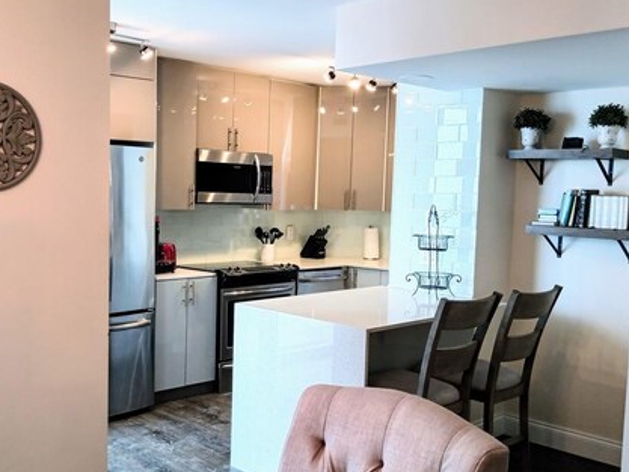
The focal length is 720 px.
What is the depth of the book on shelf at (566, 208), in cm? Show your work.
Edges: (571, 189), (563, 226)
True size ≈ 20.0 cm
Size in the image = sqrt((571 - 563)^2 + (226 - 189)^2) = 38 px
Depth = focal length * true size / size in the image = 720 * 20.0 / 38 = 378.9 cm
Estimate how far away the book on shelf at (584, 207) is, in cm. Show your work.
Edges: (584, 188), (584, 227)
True size ≈ 20.4 cm
Size in the image = 227 - 188 = 39 px
Depth = focal length * true size / size in the image = 720 * 20.4 / 39 = 376.6 cm
